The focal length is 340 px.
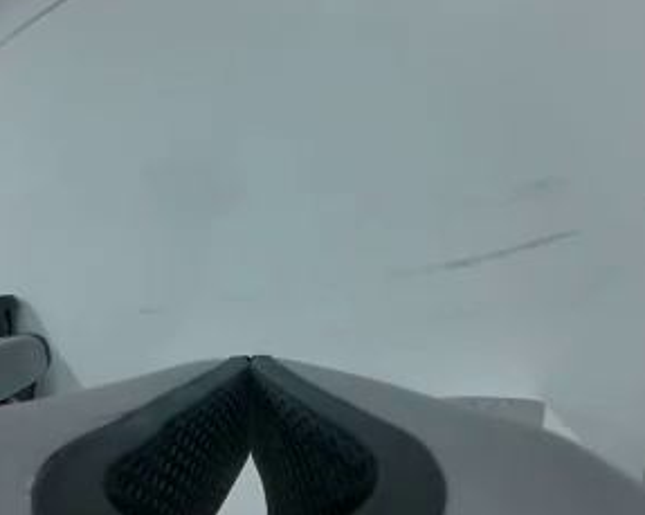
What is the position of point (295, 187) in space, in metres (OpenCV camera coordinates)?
(-0.057, -0.152, 0.732)

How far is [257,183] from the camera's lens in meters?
0.74

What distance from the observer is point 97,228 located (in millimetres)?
802

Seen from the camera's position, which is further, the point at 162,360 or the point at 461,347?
the point at 162,360

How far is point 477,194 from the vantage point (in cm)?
69.3

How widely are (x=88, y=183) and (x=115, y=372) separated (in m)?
0.55

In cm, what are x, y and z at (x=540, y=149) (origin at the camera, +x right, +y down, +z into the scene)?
(47.4, -20.9, 66.6)

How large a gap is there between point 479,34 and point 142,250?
37.99 inches

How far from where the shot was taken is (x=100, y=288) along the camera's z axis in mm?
819

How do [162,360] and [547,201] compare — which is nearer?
[547,201]

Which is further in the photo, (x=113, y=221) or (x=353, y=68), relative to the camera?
(x=113, y=221)

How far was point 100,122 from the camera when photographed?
0.77 metres

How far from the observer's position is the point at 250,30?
0.70 m

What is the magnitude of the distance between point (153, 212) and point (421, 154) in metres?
0.65

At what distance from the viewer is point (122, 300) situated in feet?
2.66

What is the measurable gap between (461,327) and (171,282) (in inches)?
26.28

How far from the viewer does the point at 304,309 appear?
75.7cm

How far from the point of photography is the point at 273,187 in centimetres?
73.6

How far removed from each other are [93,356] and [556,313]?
3.841 feet

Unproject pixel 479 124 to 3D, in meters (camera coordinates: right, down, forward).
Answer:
(0.344, -0.267, 0.675)

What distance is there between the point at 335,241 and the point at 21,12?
1.49 meters
